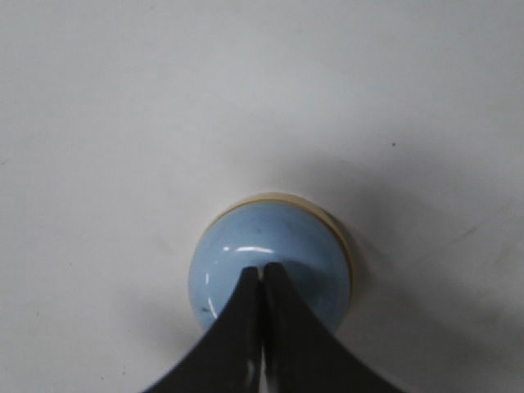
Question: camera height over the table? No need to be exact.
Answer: about 7 in

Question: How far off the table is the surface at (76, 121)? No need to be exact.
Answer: about 0 in

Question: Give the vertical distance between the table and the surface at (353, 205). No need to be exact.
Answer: about 0 in

